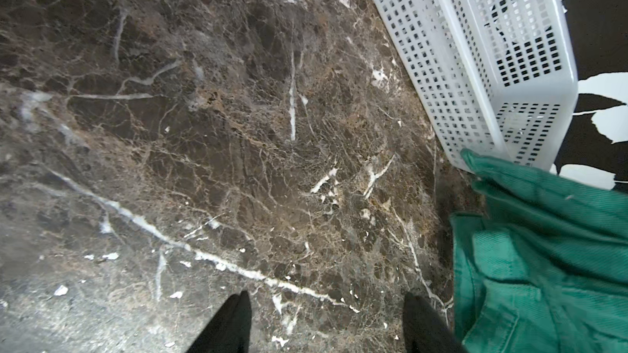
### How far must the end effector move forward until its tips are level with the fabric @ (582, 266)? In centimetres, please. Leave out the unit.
10.1

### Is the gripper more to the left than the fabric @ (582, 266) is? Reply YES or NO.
YES.

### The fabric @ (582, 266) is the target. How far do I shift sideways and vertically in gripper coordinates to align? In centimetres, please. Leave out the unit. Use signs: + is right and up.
[21.8, -9.1]

